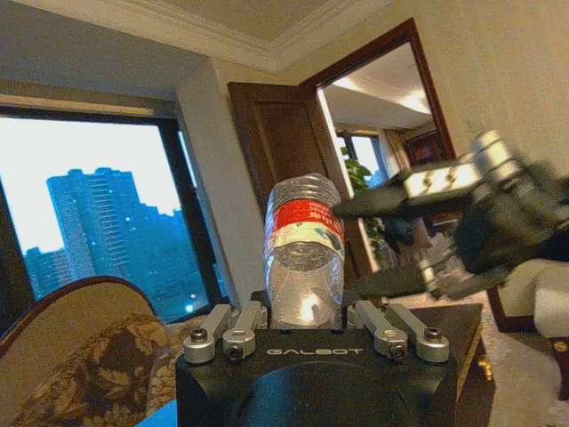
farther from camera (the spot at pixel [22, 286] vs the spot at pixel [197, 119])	the spot at pixel [197, 119]
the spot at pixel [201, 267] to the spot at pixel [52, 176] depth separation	2 ft
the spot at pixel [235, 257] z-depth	7 ft
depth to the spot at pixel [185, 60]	7 ft
